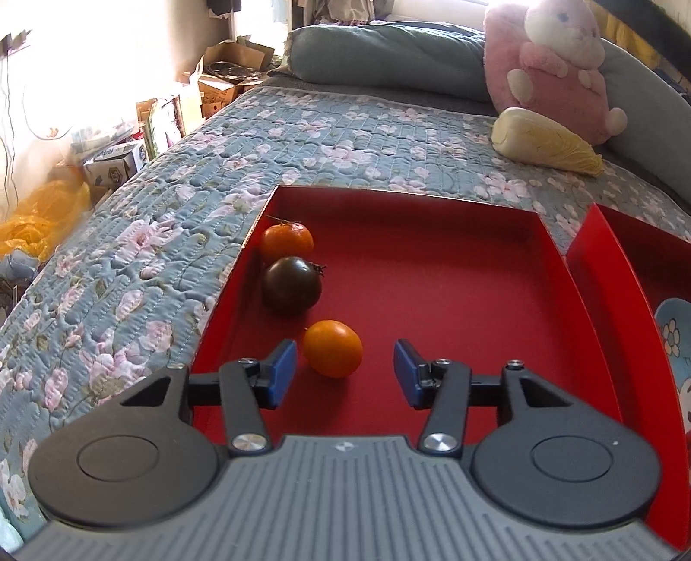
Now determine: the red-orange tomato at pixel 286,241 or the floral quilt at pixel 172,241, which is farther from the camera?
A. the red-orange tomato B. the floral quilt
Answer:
B
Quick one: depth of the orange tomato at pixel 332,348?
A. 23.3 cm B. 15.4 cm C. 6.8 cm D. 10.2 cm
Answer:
B
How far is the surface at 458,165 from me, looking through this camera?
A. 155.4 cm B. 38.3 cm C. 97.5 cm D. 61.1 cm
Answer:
B
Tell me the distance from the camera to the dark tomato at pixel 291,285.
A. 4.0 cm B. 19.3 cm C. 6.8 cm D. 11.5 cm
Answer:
B
